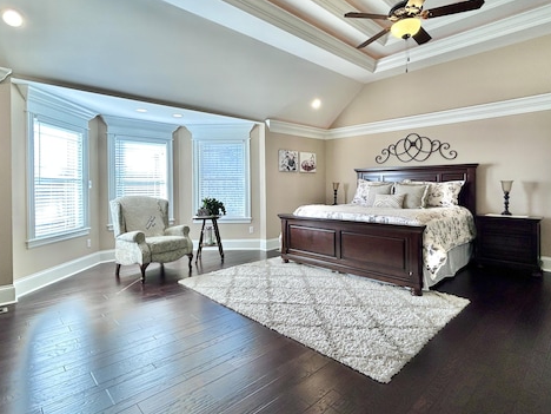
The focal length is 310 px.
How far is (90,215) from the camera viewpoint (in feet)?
16.4

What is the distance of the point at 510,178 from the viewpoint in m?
4.57

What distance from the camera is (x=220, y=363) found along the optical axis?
2.21 metres

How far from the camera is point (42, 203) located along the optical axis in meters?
4.04

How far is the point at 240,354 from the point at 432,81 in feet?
17.2

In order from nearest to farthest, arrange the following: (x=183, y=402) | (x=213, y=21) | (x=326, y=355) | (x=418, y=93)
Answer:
(x=183, y=402) → (x=326, y=355) → (x=213, y=21) → (x=418, y=93)

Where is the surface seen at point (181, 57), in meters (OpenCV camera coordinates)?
(-1.23, -1.97, 4.00)

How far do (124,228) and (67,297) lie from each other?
123 centimetres

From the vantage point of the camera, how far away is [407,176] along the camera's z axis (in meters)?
5.51

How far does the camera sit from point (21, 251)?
3654 mm

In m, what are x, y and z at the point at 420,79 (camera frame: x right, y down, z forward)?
(2.57, -2.26, 5.37)

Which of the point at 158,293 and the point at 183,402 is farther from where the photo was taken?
the point at 158,293

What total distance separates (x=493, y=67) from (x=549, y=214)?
228cm

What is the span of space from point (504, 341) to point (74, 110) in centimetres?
559

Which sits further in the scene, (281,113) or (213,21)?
(281,113)

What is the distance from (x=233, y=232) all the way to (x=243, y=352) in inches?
154

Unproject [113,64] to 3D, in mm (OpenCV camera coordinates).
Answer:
(-1989, -1759, 3760)

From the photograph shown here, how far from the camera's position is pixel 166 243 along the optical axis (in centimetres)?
435

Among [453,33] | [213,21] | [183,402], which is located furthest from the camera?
[453,33]

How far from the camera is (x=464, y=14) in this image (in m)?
3.93

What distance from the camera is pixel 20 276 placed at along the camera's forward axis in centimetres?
363

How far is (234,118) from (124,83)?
6.45 feet

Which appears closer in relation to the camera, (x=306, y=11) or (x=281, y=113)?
(x=306, y=11)
